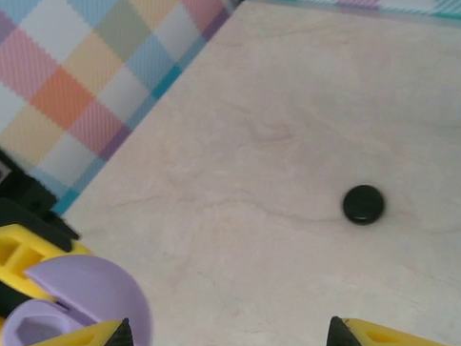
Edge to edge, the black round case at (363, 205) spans 0.046 m.
